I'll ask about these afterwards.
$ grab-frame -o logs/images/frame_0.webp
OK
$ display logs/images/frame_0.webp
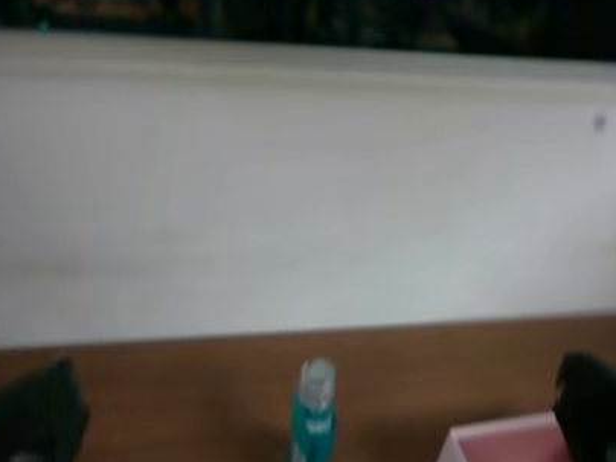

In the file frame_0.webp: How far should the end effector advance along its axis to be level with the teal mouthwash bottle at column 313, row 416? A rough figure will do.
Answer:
Along where the gripper points, the separation between its tips and the teal mouthwash bottle at column 313, row 416 is 24 cm.
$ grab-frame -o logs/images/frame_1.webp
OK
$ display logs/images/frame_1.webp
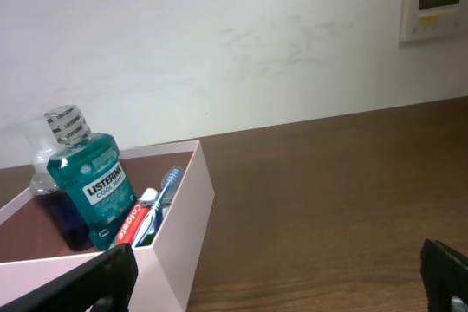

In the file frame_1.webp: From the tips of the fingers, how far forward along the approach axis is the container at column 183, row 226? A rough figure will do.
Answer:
The remaining forward travel before the fingers are even with the container at column 183, row 226 is 16 cm.
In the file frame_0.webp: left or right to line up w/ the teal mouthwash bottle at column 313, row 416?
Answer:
In the photo, the teal mouthwash bottle at column 313, row 416 is found to the left of the gripper.
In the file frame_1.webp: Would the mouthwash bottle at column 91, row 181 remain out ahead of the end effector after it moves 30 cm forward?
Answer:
No.
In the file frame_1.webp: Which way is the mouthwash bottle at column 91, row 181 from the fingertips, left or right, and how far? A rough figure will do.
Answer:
The left/right displacement of the mouthwash bottle at column 91, row 181 relative to the tool tip is 20 cm to the left.
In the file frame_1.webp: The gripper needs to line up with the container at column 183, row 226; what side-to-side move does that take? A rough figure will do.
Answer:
Lining my fingers up with the container at column 183, row 226 takes a sideways move of 9 cm to the left.
